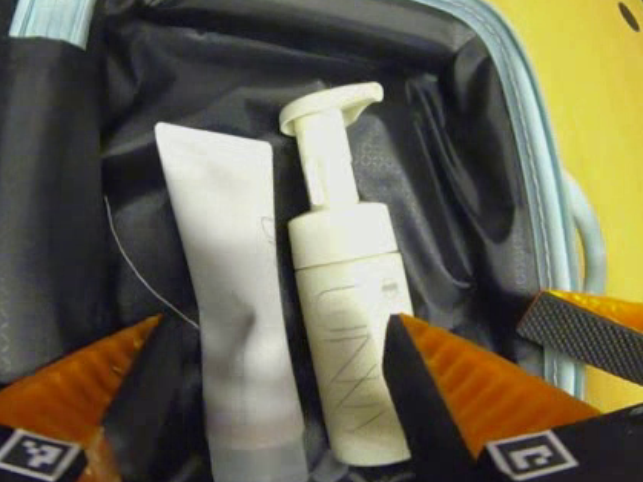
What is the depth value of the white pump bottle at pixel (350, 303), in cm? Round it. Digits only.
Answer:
18
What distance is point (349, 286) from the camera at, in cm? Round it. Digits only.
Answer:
19
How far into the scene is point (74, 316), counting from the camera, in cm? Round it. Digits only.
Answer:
13
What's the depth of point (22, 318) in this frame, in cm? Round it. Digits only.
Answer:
11
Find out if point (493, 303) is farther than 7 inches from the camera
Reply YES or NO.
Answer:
YES.
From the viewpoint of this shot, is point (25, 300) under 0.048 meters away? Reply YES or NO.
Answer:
NO.
